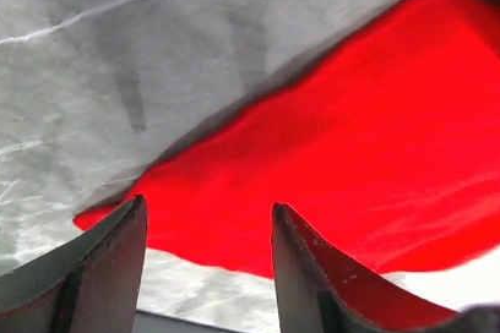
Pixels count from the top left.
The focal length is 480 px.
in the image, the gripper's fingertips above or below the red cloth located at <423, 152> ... below
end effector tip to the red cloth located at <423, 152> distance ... 7.6 centimeters
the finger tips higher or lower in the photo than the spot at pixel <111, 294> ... higher
